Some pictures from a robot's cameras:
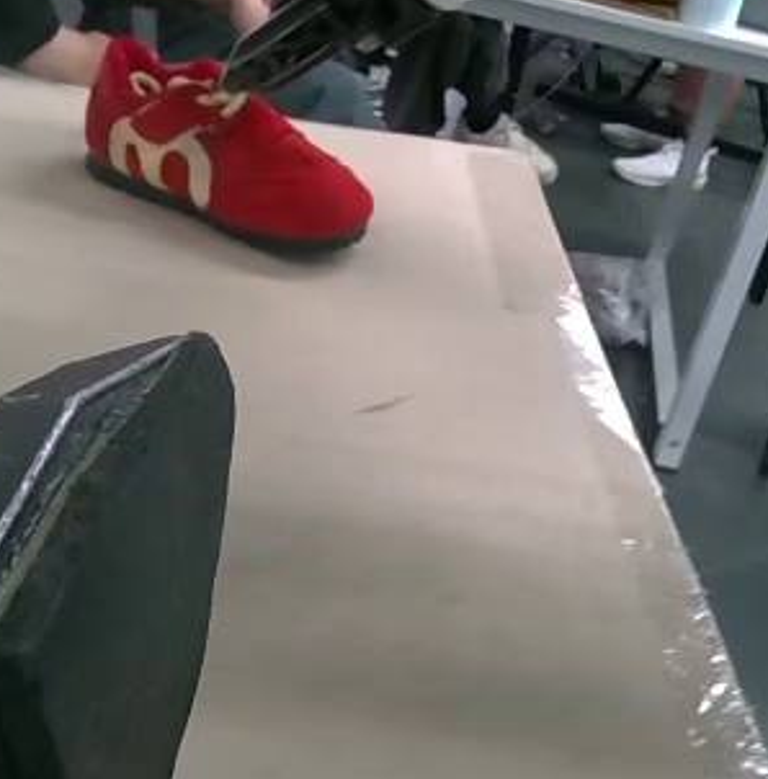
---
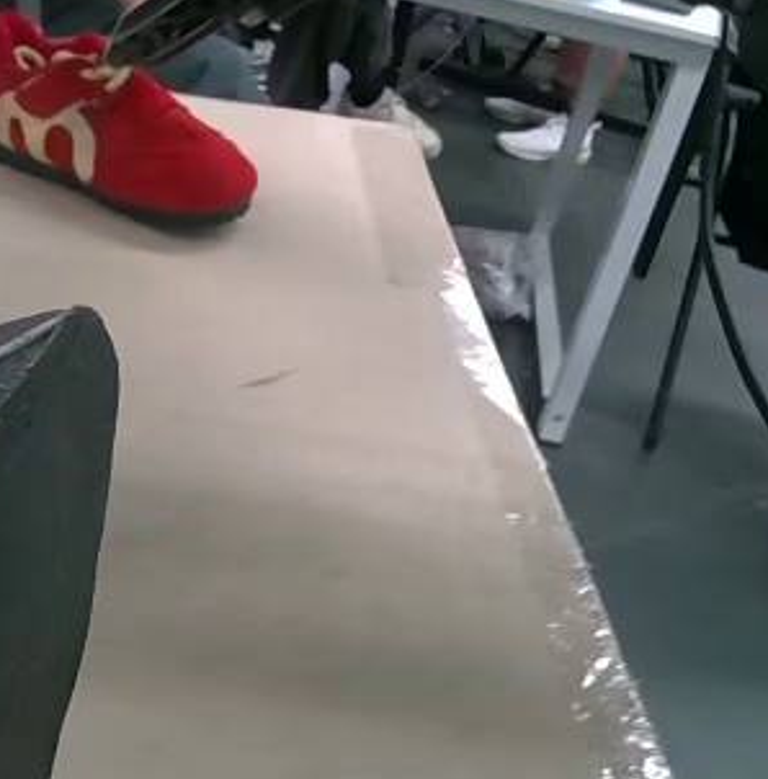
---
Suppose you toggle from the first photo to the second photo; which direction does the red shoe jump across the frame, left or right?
left

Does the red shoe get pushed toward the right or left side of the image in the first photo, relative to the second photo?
right

